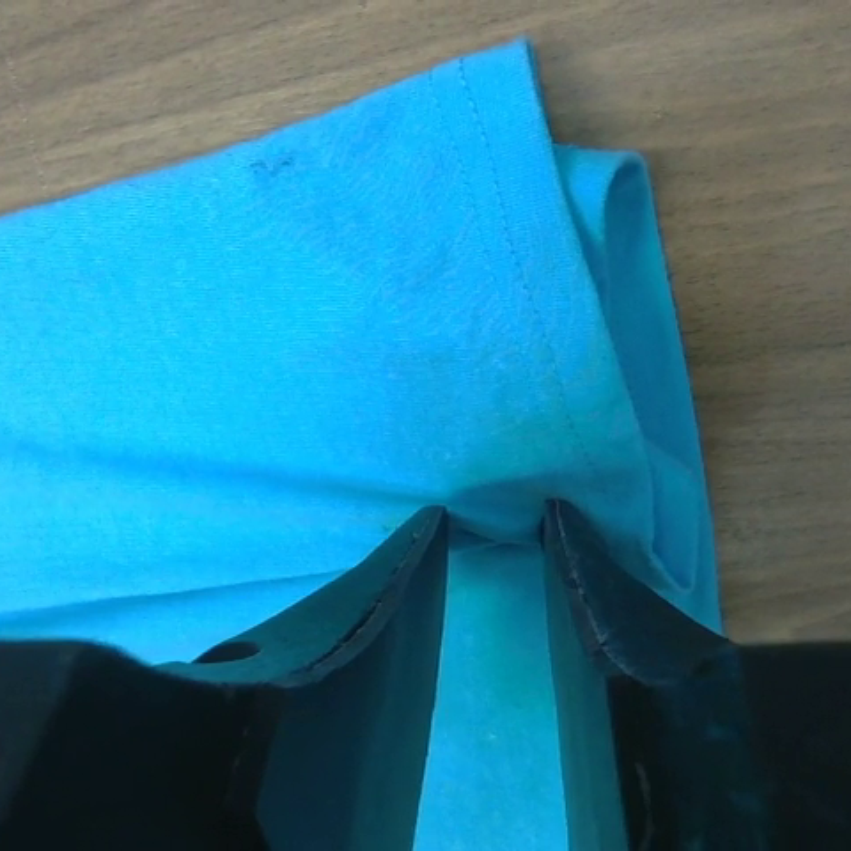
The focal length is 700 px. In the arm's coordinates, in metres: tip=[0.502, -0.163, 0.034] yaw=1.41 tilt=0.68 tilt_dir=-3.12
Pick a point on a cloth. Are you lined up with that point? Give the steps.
Cloth: at (364, 314)
Going straight down, the gripper lands at: (494, 521)
Gap right in the image ≈ -0.024 m
Gap up in the image ≈ 0.044 m
Image right, in the arm's axes = (cos(yaw), sin(yaw)) = (cos(1.41), sin(1.41)) = (0.160, 0.987)
Image up, in the arm's axes = (-sin(yaw), cos(yaw)) = (-0.987, 0.160)
Move = gap right * image right + gap up * image up = -0.024 * (0.160, 0.987) + 0.044 * (-0.987, 0.160) = (-0.047, -0.017) m
Target = tip + move = (0.502, -0.163) + (-0.047, -0.017) = (0.455, -0.180) m
Length of the move = sqrt((-0.047)^2 + (-0.017)^2) = 0.050 m
Lined up (within 0.02 m)? 0.050 >= 0.02, so no
